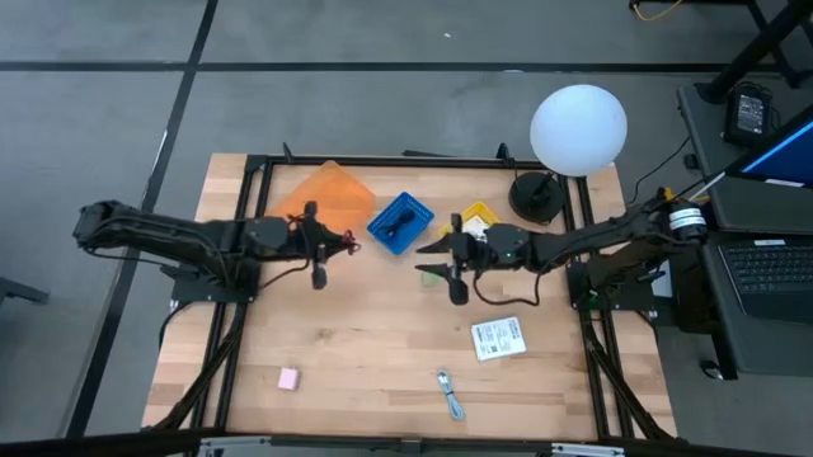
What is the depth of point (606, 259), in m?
0.90
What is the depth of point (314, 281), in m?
0.80
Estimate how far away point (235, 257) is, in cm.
75.8
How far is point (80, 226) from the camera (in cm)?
74.4
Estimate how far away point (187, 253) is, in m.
0.87
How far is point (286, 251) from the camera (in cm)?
79.9
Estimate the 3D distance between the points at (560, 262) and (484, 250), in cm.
14.8
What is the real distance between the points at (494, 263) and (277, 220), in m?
0.43
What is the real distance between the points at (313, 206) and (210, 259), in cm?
27.5
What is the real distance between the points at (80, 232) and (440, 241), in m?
0.68
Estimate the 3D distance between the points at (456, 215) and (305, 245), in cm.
31.5
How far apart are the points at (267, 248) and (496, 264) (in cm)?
43.9
